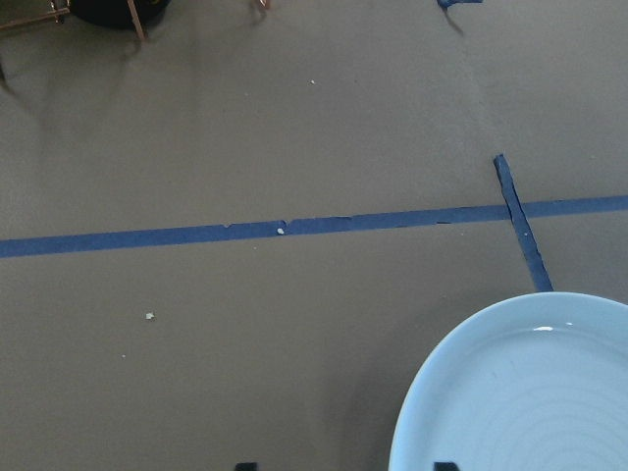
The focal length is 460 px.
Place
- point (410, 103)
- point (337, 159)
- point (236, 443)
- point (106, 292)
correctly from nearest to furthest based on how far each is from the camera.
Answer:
1. point (236, 443)
2. point (106, 292)
3. point (337, 159)
4. point (410, 103)

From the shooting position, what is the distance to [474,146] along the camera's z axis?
29.0 cm

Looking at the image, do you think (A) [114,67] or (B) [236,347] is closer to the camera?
(B) [236,347]

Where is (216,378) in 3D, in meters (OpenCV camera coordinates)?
(-0.046, 0.066, 0.214)

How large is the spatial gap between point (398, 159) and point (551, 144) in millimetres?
106

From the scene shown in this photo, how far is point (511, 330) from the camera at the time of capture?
229mm

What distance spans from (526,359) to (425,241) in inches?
3.08

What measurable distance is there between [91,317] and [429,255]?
0.177 metres

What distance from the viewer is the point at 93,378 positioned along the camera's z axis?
0.686ft

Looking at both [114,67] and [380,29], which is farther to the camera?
[380,29]

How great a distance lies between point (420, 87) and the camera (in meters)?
0.307

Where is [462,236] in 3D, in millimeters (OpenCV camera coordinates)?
(84, -1, 260)

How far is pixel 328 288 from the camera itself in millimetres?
238

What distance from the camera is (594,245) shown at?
0.266 meters

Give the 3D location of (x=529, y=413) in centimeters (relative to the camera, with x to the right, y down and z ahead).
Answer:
(10.2, 8.4, 21.7)

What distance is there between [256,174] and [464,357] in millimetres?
149

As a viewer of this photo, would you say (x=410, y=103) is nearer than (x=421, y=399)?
No

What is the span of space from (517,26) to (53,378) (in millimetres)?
380

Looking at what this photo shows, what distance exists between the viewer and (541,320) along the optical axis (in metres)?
0.231

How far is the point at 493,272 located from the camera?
25.2 cm

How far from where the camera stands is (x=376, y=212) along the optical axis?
10.30 inches

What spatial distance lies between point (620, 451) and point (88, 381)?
0.250 metres

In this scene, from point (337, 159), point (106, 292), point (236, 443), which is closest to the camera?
point (236, 443)
